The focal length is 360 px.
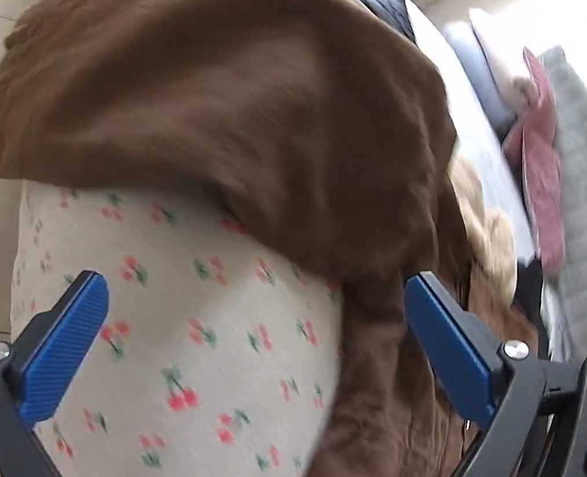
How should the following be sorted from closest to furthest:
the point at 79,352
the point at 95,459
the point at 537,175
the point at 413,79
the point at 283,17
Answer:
the point at 79,352, the point at 95,459, the point at 283,17, the point at 413,79, the point at 537,175

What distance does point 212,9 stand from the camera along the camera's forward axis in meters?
0.161

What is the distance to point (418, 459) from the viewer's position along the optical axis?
0.722 ft

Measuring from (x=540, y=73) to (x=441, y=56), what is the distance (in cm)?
76.7

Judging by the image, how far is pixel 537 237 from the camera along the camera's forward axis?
136.5 centimetres

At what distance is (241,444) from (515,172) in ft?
5.979

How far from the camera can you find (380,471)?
0.180 m

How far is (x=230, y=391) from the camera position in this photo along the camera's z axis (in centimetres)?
15.6

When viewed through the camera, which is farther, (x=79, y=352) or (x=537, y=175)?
(x=537, y=175)

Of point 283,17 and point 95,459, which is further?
point 283,17

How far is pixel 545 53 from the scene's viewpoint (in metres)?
1.704

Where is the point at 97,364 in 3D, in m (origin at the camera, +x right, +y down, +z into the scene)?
(-0.087, 0.062, 0.140)

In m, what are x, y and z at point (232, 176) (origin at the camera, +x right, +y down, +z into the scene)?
(-0.029, -0.029, 0.166)

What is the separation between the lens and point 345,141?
0.208 meters

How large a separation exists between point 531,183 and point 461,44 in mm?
844

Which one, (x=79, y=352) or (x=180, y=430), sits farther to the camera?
(x=180, y=430)

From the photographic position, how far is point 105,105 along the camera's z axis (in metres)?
0.158

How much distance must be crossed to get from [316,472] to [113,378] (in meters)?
0.119

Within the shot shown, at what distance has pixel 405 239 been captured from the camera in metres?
0.243

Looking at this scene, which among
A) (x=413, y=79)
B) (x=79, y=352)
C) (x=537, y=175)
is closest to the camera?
(x=79, y=352)

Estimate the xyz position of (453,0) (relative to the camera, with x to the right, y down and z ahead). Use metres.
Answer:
(1.391, -1.857, 2.244)

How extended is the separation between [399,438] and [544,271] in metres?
1.576

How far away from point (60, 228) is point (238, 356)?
11.3 cm
